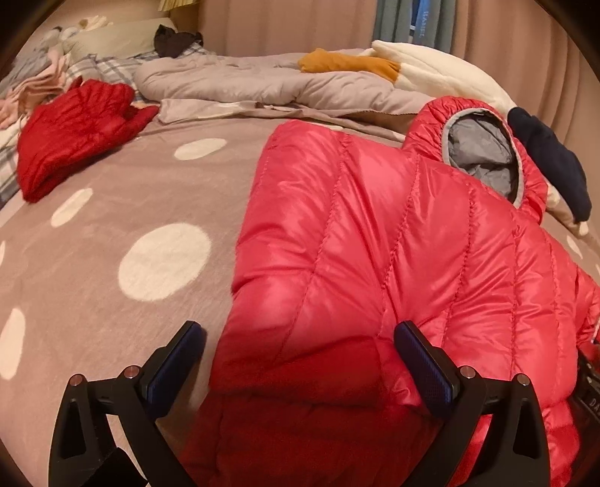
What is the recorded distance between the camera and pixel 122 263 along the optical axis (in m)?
0.130

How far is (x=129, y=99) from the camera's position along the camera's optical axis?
314mm

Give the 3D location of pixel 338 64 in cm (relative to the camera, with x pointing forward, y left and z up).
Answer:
(47.6, -10.3, 47.9)

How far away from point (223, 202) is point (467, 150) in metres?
0.305

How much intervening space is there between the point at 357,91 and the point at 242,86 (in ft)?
0.836

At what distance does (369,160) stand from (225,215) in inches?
4.44

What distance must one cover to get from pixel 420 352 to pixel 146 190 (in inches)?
9.92

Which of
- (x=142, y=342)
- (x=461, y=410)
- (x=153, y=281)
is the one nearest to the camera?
(x=461, y=410)

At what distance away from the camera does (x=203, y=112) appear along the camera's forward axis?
1.233 ft

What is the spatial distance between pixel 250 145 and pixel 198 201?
0.400 ft

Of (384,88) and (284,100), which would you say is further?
(284,100)

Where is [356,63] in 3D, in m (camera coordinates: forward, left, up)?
(0.444, -0.142, 0.459)

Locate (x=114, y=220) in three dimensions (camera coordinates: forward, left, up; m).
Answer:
(0.160, 0.166, 0.023)

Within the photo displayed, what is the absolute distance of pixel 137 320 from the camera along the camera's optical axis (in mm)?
104

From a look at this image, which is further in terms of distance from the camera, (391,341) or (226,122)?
(226,122)

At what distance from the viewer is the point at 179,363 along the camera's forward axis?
0.251 feet

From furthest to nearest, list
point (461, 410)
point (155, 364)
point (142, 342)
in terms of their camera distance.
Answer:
point (142, 342) > point (155, 364) > point (461, 410)

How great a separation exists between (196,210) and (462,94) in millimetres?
636

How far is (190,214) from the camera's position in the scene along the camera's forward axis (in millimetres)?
168

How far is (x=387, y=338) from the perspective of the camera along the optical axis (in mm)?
98

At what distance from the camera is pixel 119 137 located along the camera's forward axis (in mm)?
262

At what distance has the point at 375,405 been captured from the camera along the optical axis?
72 millimetres

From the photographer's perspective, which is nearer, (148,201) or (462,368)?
(462,368)
